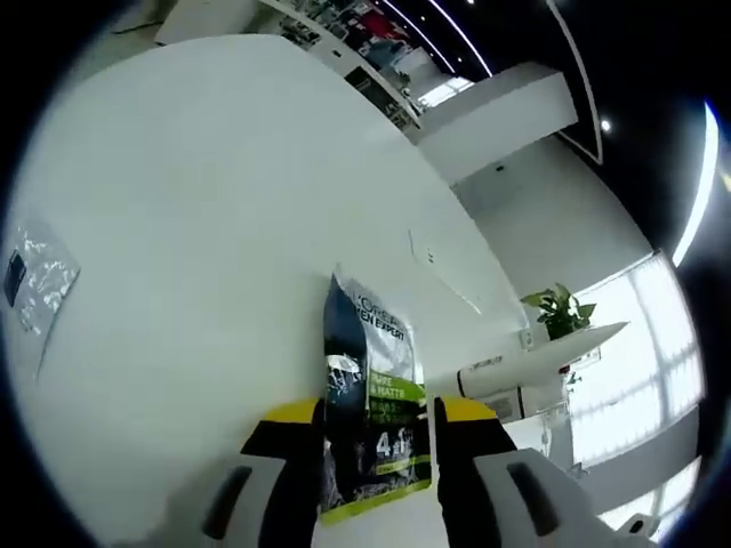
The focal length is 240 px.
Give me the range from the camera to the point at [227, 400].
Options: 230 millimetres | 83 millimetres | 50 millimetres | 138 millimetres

83 millimetres

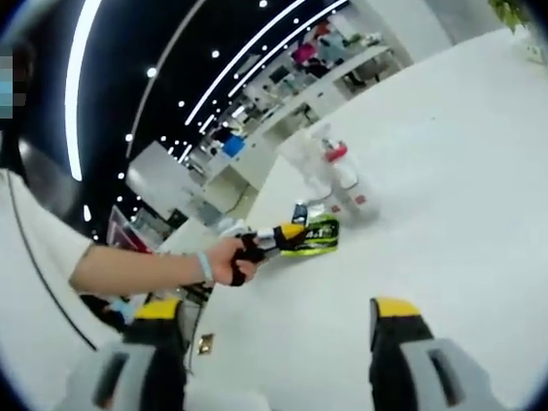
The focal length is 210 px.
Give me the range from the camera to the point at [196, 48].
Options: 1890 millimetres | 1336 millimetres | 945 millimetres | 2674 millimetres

2674 millimetres

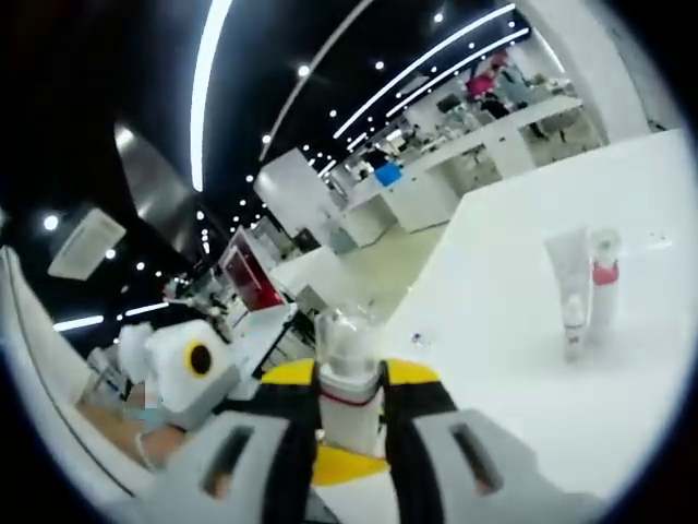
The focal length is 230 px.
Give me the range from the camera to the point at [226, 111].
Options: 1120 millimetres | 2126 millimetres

2126 millimetres

